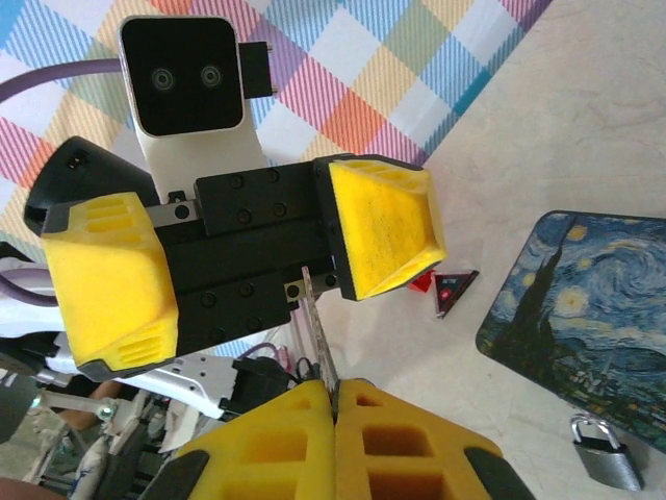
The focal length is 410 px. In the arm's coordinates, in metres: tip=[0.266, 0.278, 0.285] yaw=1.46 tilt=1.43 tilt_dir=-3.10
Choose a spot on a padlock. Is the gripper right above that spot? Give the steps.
Padlock: pixel (609, 464)
Where the gripper would land: below the image
Gap right in the image ≈ -0.021 m
Gap up in the image ≈ 0.068 m
Image right, in the arm's axes = (cos(yaw), sin(yaw)) = (cos(1.46), sin(1.46)) = (0.111, 0.994)
Image up, in the arm's axes = (-sin(yaw), cos(yaw)) = (-0.994, 0.111)
Move = gap right × image right + gap up × image up = -0.021 × (0.111, 0.994) + 0.068 × (-0.994, 0.111) = (-0.070, -0.013) m
Target = tip + move = (0.266, 0.278) + (-0.070, -0.013) = (0.196, 0.265) m
Distance to move = √((-0.070)² + (-0.013)²) = 0.071 m
Lined up (within 0.02 m)? 0.071 ≥ 0.02, so no
